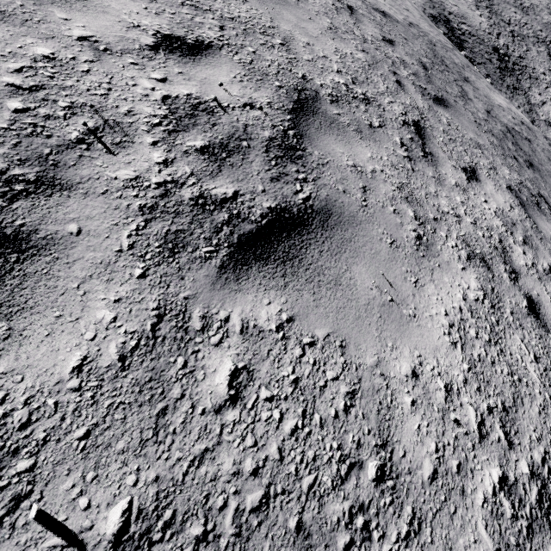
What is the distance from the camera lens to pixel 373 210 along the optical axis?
2.42m

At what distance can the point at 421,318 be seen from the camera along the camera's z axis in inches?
79.2

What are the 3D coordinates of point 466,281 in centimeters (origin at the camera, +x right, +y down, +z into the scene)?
(174, 6, 252)

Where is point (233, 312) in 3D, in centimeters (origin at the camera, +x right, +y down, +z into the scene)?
(-21, 19, 141)

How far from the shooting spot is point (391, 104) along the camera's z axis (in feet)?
13.0

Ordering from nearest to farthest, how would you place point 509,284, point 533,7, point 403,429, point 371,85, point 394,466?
point 394,466, point 403,429, point 509,284, point 371,85, point 533,7

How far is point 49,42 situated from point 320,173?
78.9 inches

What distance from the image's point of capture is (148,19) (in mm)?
2326

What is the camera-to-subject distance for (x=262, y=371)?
1.33 meters

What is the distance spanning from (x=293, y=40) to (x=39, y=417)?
436 centimetres

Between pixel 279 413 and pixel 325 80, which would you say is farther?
pixel 325 80

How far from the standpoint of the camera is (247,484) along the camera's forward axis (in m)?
1.10

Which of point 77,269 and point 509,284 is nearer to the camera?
point 77,269

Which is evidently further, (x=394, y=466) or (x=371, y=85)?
(x=371, y=85)

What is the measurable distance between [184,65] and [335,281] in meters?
2.11

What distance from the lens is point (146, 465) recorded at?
3.28 ft

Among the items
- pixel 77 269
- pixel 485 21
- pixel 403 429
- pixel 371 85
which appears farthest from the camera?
pixel 485 21

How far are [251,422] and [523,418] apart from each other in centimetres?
200

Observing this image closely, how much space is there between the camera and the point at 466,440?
164 cm

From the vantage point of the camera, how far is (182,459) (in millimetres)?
1050

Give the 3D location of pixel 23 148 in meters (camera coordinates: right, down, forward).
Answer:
(-1.25, -0.63, 1.36)

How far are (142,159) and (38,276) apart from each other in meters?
0.87

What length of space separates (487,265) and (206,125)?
9.81ft
